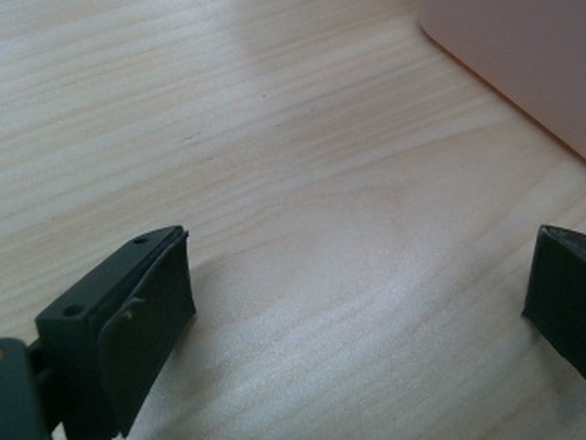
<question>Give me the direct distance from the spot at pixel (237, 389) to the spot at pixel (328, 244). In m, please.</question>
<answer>~0.04 metres</answer>
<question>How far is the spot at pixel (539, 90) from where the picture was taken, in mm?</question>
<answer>~113 millimetres</answer>
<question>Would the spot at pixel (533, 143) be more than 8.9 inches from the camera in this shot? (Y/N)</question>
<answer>N</answer>
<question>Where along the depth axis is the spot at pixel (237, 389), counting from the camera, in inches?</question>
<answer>~4 inches</answer>
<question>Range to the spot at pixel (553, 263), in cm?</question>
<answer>~8 centimetres</answer>
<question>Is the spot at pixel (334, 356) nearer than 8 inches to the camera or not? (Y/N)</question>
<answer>Y</answer>
